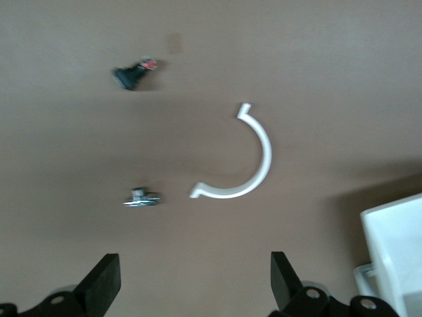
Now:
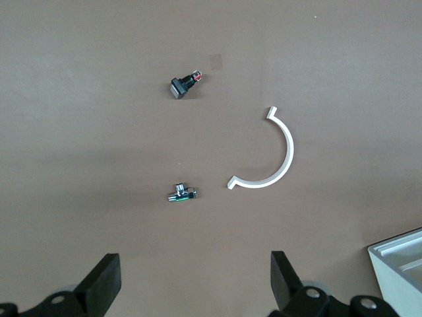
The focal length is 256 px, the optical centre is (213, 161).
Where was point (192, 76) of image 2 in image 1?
[139, 64]
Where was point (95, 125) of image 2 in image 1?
[38, 121]
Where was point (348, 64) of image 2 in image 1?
[349, 46]
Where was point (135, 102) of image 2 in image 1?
[80, 93]
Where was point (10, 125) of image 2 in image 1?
out of view
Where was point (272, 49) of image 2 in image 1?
[247, 25]
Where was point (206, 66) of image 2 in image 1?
[162, 49]
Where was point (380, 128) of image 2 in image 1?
[385, 131]
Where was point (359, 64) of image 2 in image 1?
[365, 46]
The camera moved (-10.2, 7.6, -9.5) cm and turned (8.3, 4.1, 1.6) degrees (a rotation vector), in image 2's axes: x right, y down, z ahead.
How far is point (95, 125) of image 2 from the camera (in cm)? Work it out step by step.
In image 1: (38, 121)
Lens distortion: small
With the camera's turn undone = (38, 121) rotated by (-8.3, -4.1, -1.6) degrees = (11, 163)
Parallax in x = 11 - 95 = -84 px
Pixels from centre = 11 - 213 = -202 px
Depth = (focal length · move right - pixels from centre · move ahead) / parallax = (256 · (-10.2) - (-202) · (-9.5)) / (-84) = (-2611.2 - 1919) / (-84) = -4530.2 / (-84) = 53.9 cm
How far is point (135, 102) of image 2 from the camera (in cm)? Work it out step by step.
In image 1: (80, 93)
Lens distortion: small
With the camera's turn undone = (80, 93) rotated by (-8.3, -4.1, -1.6) degrees = (58, 134)
Parallax in x = 58 - 135 = -77 px
Pixels from centre = 58 - 213 = -155 px
Depth = (focal length · move right - pixels from centre · move ahead) / parallax = (256 · (-10.2) - (-155) · (-9.5)) / (-77) = (-2611.2 - 1472.5) / (-77) = -4083.7 / (-77) = 53.0 cm
